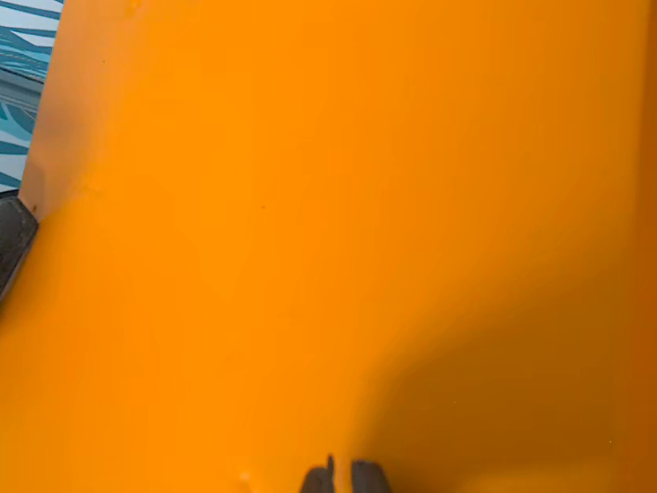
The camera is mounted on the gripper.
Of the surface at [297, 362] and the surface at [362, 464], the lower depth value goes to the surface at [362, 464].
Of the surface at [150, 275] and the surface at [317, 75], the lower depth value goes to the surface at [317, 75].
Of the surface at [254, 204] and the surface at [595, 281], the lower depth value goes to the surface at [595, 281].
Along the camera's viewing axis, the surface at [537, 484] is 8.5 centimetres out.
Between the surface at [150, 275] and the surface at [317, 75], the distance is 7.5 centimetres.
